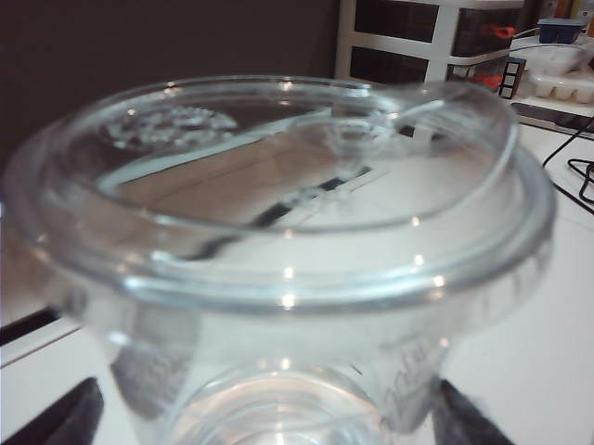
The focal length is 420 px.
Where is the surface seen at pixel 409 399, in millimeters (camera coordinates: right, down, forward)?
(50, 83, 200)

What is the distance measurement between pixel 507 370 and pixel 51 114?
34.1 cm

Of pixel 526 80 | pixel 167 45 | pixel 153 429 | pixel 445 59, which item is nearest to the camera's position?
pixel 153 429

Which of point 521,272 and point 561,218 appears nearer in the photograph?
point 521,272

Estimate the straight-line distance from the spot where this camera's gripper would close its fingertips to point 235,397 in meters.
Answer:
0.109

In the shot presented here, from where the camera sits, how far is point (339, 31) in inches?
19.20

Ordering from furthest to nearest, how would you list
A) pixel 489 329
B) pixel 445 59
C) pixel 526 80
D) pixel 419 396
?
pixel 526 80, pixel 445 59, pixel 489 329, pixel 419 396

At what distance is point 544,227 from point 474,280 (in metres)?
0.115

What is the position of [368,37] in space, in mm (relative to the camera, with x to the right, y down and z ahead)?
(70, -205, 465)

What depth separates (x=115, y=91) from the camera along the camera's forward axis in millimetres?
338

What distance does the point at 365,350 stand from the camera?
0.224 m

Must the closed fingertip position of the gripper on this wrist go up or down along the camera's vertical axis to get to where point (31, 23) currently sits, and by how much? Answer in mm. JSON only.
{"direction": "up", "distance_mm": 169}

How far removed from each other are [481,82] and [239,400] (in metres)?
0.412

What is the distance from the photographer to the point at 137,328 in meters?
0.227

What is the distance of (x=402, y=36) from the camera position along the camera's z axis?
1.447 feet

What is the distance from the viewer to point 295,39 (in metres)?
0.453

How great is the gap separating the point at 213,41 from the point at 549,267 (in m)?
0.332

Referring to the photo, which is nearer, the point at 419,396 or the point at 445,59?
the point at 419,396

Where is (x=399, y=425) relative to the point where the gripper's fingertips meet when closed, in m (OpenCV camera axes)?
(0.051, 0.052, 0.094)

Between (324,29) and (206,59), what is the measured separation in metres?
0.159

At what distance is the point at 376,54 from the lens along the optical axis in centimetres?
46.7

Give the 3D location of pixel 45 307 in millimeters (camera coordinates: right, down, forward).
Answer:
(-146, 47, 239)

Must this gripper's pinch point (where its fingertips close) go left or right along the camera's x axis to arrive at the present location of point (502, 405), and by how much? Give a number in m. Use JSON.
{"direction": "right", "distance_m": 0.102}

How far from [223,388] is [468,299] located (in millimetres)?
157

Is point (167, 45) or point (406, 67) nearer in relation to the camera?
point (167, 45)

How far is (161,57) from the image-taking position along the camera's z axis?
35.2cm

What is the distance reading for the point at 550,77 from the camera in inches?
27.72
